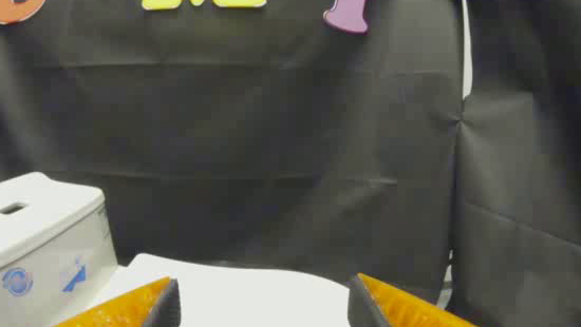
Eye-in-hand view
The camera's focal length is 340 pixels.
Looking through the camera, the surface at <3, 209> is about 38 cm away.
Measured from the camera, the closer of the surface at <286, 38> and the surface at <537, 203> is the surface at <537, 203>.
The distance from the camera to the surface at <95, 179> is 105 cm.
